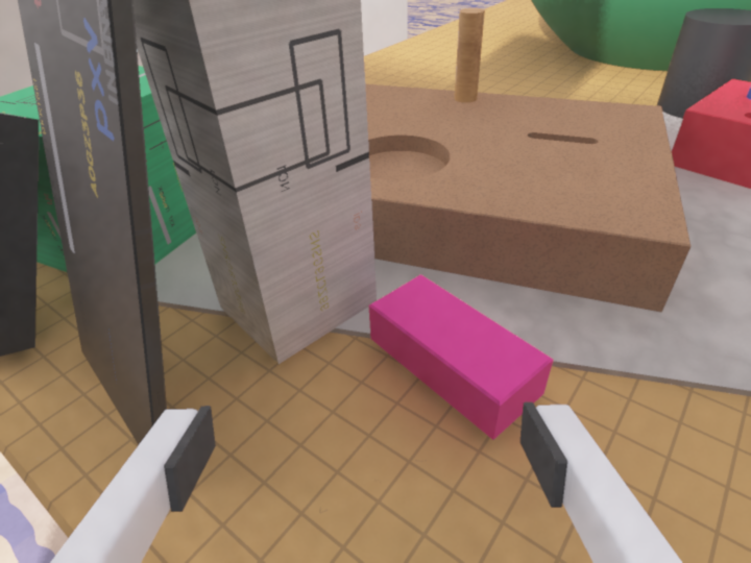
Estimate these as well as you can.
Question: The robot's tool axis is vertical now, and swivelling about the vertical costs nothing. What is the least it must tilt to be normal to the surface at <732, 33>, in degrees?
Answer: 90°

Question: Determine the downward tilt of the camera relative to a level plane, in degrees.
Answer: 39°

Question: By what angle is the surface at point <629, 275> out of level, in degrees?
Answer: 90°

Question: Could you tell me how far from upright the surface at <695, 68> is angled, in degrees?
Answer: 0°

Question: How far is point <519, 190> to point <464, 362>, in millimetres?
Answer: 84 mm

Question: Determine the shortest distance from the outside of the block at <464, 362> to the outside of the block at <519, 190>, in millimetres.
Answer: 25 mm

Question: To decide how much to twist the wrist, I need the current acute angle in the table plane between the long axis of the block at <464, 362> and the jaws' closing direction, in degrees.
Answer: 50°

